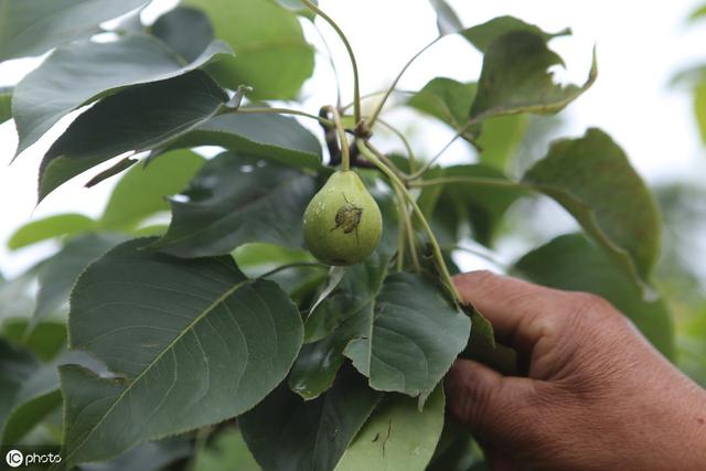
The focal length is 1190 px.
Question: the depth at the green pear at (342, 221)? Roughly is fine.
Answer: Approx. 38 centimetres

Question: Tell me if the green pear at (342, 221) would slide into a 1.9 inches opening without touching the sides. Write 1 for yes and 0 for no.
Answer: 1

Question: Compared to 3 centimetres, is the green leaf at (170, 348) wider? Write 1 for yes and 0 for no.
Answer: 1

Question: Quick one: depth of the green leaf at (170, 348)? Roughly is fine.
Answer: Approx. 39 centimetres

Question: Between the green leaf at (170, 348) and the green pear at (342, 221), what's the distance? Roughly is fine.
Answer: Approx. 7 centimetres

